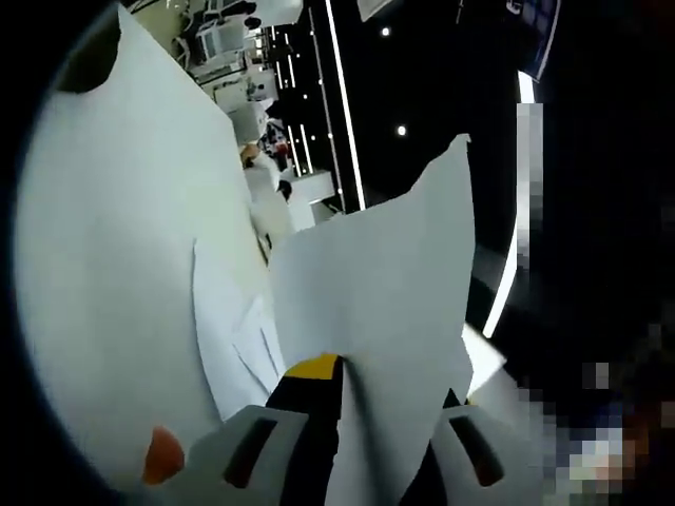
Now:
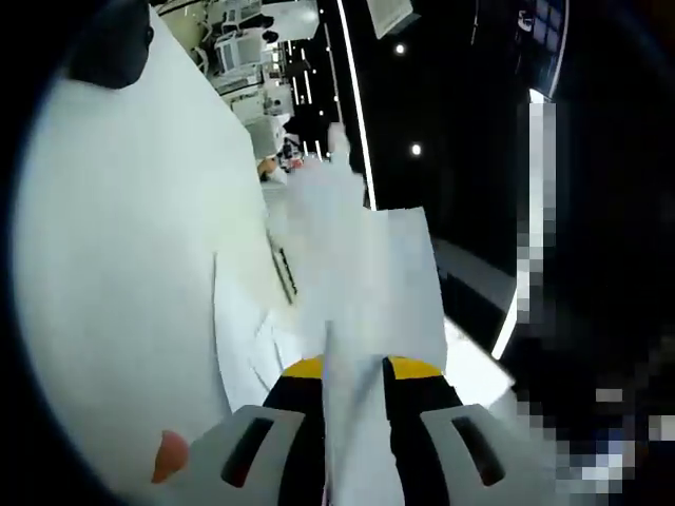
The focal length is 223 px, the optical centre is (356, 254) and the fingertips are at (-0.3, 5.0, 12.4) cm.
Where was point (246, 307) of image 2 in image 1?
[230, 295]
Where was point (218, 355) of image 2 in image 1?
[200, 345]
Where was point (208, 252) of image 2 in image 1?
[187, 241]
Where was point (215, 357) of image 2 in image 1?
[197, 347]
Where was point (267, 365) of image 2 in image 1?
[253, 351]
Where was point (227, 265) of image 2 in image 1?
[208, 253]
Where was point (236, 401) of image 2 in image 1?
[221, 392]
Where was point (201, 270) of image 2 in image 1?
[181, 260]
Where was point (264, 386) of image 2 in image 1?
[250, 373]
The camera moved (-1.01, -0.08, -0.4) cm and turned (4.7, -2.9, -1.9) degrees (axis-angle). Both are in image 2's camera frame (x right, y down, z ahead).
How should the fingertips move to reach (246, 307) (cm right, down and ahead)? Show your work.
In image 1: (230, 295)
Lens distortion: too large to triangulate
Depth by eye ≈ 26.9 cm
Right of the camera ≈ -15.0 cm
Down from the camera ≈ 7.1 cm
Offset = (right, down, depth) - fingertips = (-15.0, 7.1, 26.9) - (-0.3, 5.0, 12.4) = (-14.7, 2.1, 14.5) cm
Between the fingers? no
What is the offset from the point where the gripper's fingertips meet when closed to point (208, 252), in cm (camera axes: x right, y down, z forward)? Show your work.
In image 1: (187, 241)
Lens distortion: too large to triangulate
Depth by eye ≈ 19.0 cm
Right of the camera ≈ -15.1 cm
Down from the camera ≈ -0.2 cm
Offset = (right, down, depth) - fingertips = (-15.1, -0.2, 19.0) - (-0.3, 5.0, 12.4) = (-14.8, -5.2, 6.6) cm
Between the fingers? no
